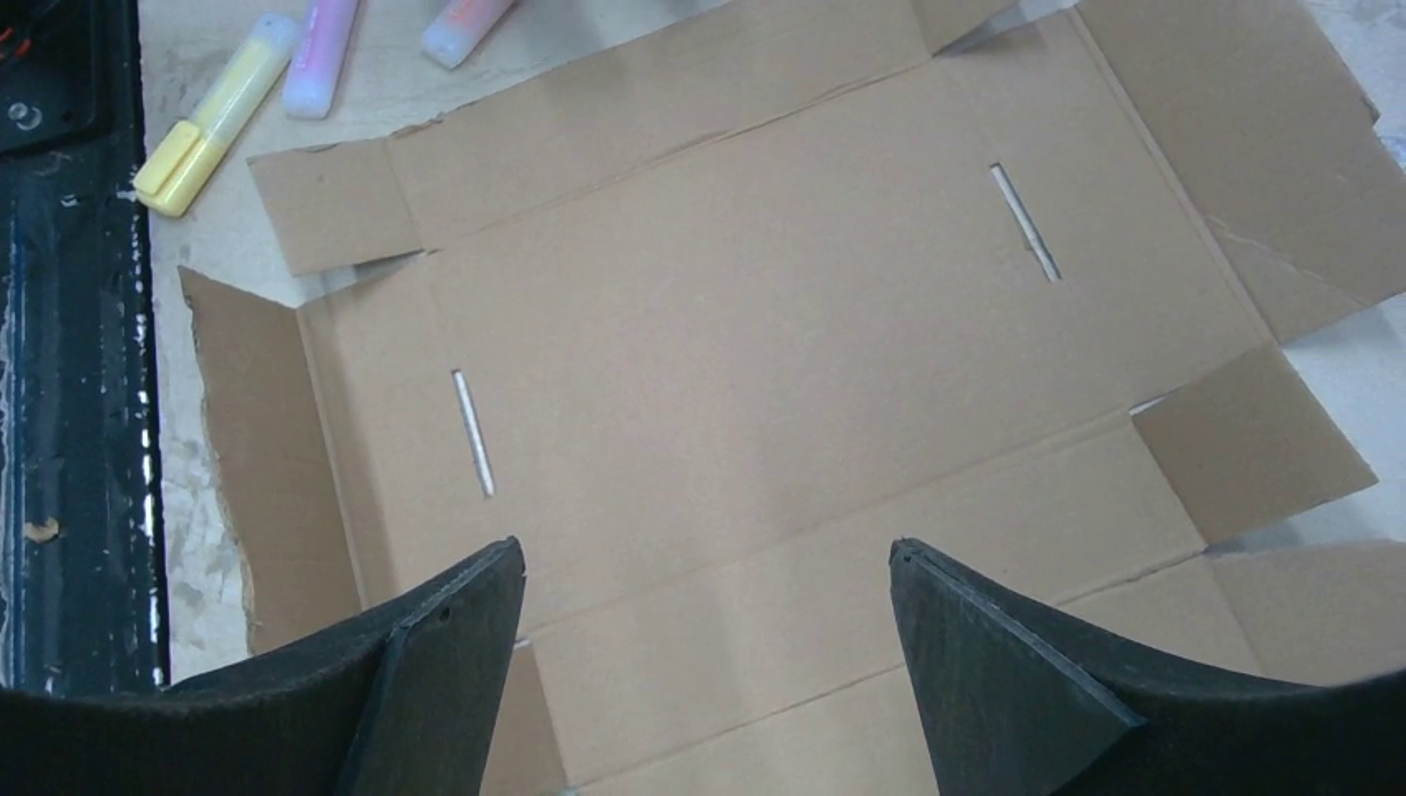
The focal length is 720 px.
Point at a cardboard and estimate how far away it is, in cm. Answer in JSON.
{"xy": [745, 307], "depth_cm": 31.5}
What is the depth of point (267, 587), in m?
0.271
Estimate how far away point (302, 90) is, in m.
0.354
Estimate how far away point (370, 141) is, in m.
0.351
